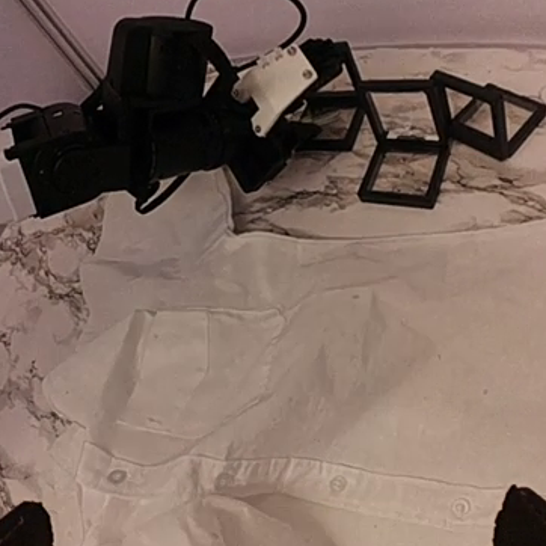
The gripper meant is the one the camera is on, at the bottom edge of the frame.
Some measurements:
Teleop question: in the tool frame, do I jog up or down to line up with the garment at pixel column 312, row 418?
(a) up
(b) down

(b) down

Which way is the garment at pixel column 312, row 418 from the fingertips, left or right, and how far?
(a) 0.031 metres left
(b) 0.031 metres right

(b) 0.031 metres right

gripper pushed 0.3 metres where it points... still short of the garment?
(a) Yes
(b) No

(b) No

